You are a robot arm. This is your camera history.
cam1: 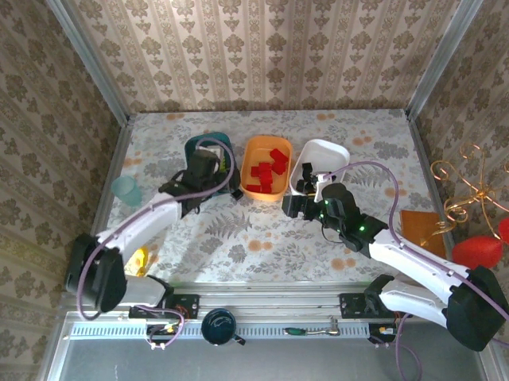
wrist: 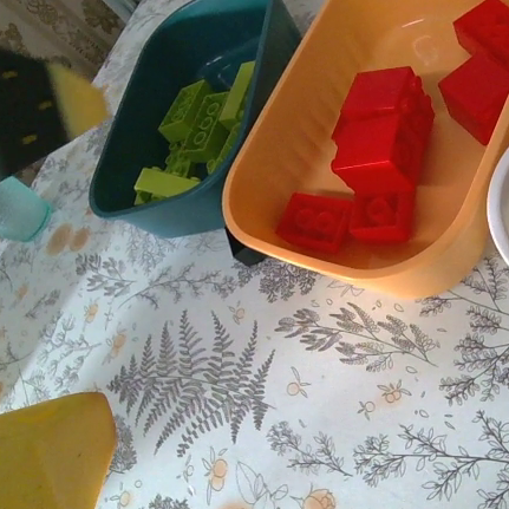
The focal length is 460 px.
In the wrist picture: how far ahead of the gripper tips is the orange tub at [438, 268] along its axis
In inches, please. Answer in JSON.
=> {"result_in": 4.8}
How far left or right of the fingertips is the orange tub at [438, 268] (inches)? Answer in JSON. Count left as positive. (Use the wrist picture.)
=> {"left_in": -2.1}
